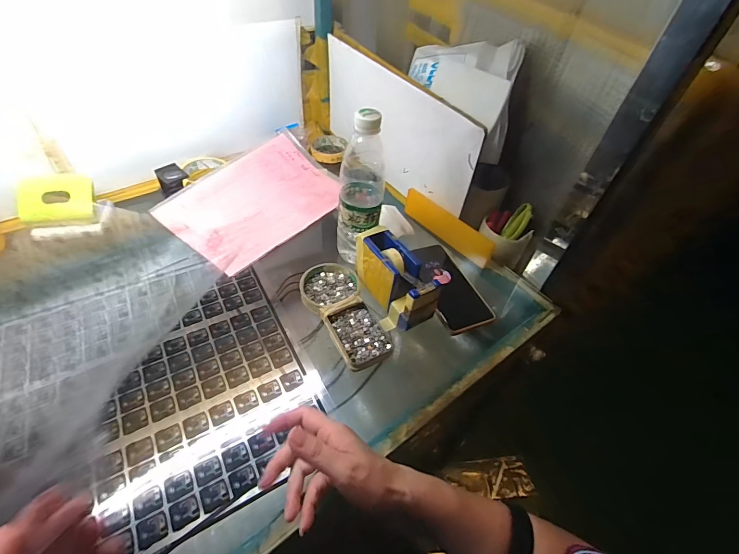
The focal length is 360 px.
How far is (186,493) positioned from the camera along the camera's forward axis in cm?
34.9

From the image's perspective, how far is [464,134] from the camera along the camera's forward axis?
53.4 centimetres

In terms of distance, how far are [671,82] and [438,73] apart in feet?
1.21

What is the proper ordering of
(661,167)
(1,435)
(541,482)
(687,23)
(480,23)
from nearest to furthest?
1. (687,23)
2. (1,435)
3. (661,167)
4. (480,23)
5. (541,482)

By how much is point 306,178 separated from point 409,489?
0.58 metres

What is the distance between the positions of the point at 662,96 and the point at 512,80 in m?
0.23

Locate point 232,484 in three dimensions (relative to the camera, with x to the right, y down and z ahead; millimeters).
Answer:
(-135, 205, 358)

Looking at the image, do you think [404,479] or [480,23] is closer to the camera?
[404,479]

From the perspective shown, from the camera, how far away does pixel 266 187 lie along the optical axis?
27.02 inches

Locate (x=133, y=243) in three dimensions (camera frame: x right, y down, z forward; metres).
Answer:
(-0.366, -0.052, 0.564)

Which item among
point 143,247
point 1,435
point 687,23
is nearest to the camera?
point 687,23

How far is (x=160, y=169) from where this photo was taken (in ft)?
2.11

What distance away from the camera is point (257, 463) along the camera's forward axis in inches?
14.61

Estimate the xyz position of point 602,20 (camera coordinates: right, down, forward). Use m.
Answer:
(0.291, -0.320, 0.453)

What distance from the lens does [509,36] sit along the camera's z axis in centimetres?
58.1

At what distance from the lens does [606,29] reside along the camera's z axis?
0.45 m

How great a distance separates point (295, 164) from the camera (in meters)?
0.74

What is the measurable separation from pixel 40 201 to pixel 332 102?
563 millimetres

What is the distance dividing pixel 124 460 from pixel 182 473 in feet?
0.21

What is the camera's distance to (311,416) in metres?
0.35

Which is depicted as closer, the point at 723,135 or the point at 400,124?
the point at 723,135

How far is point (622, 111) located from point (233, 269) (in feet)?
1.73
